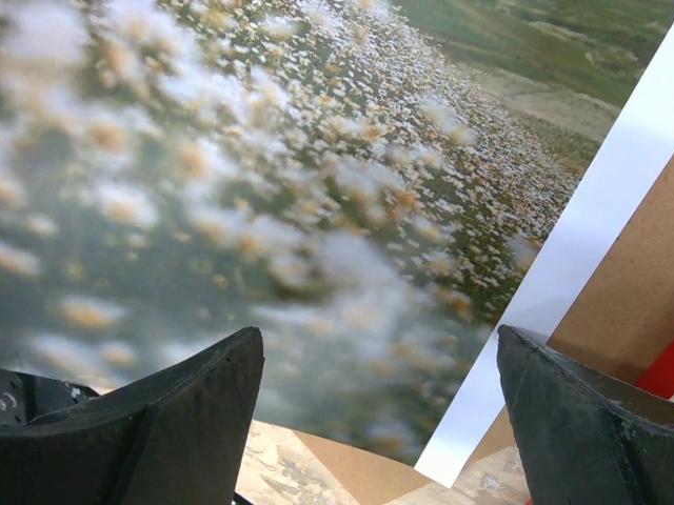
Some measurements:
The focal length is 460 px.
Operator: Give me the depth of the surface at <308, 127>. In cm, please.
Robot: 15 centimeters
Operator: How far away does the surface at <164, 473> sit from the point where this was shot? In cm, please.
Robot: 8 centimeters
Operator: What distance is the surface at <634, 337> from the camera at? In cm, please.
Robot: 13 centimeters
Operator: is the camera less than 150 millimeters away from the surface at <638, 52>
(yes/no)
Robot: yes
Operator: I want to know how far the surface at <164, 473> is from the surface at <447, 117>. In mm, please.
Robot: 110 millimeters
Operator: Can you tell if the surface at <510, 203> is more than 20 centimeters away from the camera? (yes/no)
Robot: no
